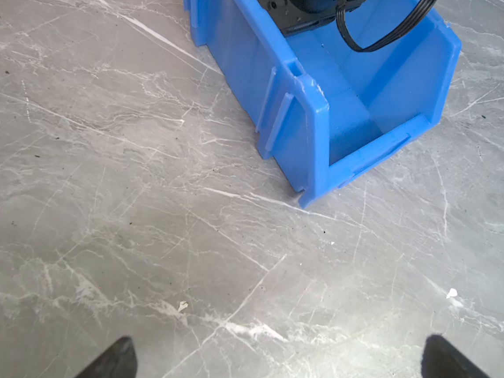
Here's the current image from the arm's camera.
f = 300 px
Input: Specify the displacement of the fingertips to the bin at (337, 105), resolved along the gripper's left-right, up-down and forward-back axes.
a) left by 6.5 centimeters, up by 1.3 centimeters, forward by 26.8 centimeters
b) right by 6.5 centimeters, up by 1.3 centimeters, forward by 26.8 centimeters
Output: b)
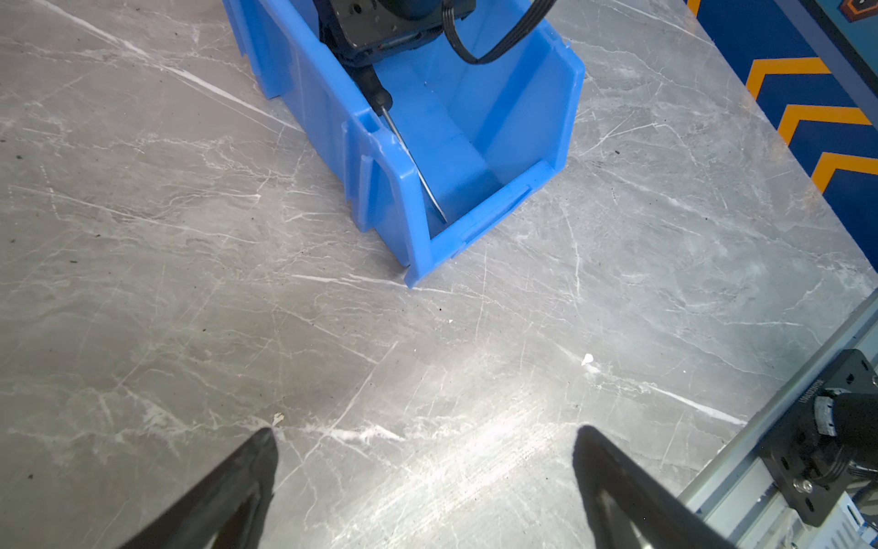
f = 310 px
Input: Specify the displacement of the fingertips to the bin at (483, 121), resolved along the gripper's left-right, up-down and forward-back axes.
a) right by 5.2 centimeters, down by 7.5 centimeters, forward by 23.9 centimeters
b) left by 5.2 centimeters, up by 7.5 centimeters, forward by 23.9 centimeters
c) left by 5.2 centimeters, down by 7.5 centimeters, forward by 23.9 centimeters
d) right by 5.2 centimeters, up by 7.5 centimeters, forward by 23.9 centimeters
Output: d)
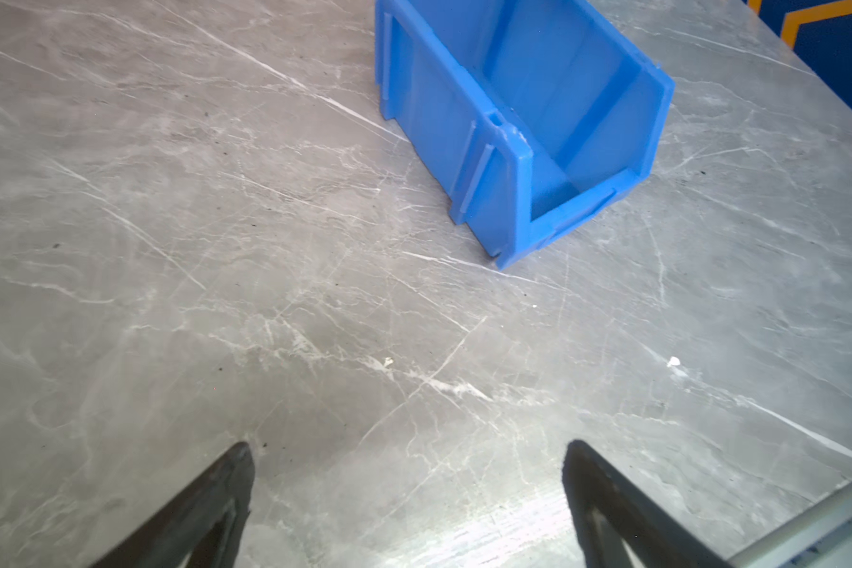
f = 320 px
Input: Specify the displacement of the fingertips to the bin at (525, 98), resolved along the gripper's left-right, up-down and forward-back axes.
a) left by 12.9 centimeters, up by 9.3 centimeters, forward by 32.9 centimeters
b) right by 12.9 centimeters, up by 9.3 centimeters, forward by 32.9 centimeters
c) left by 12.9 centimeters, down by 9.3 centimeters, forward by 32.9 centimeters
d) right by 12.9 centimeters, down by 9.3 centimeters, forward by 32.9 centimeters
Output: b)
